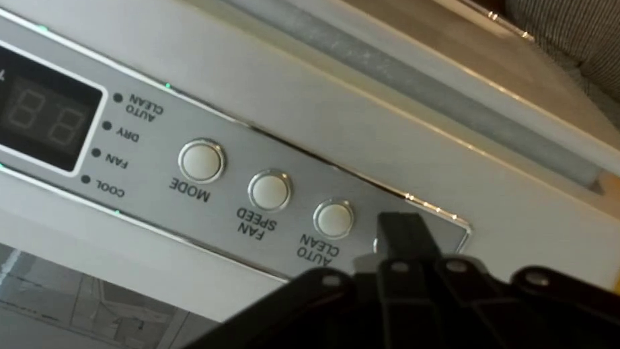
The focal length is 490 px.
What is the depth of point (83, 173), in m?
0.168
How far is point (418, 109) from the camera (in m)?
0.175
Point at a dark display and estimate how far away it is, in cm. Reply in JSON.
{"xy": [25, 105], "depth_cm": 15.9}
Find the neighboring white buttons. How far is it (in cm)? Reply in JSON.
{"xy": [269, 190], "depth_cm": 17.3}
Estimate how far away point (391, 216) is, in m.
0.164
